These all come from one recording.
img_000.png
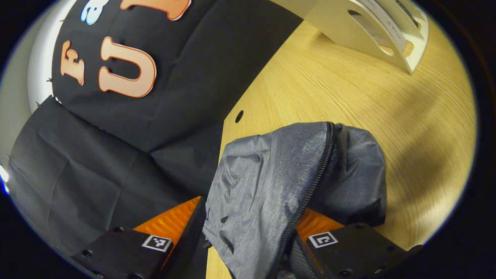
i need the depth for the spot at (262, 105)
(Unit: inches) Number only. 19.2
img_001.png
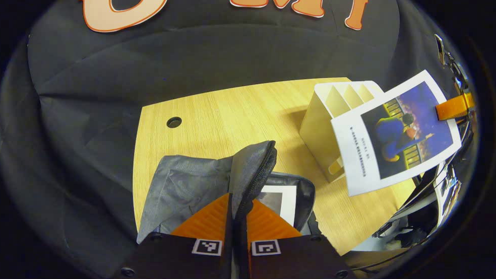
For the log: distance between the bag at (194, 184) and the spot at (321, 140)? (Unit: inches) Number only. 14.3
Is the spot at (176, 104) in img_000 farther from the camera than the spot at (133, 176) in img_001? Yes.
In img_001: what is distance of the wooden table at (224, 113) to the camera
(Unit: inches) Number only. 23.0
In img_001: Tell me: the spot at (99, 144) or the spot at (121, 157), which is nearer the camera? spot at (99, 144)
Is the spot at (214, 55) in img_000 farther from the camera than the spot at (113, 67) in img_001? Yes.
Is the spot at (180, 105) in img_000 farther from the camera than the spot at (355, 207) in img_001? Yes.
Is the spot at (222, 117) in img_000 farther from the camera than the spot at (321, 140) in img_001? Yes.
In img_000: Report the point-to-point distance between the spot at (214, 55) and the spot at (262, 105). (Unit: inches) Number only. 12.5
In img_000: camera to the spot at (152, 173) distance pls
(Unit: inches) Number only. 33.9
